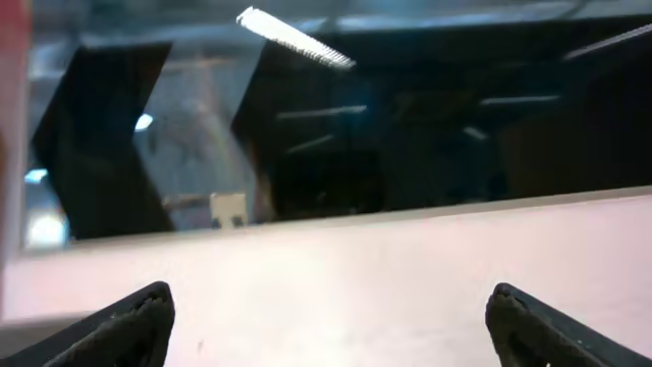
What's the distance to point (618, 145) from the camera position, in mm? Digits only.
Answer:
734
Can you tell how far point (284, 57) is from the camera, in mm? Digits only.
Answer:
716
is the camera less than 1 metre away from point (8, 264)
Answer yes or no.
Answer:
Yes.
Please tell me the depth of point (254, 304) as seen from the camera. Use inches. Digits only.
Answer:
24.7
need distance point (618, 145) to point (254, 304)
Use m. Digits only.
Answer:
0.860
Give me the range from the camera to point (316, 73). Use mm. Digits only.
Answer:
714
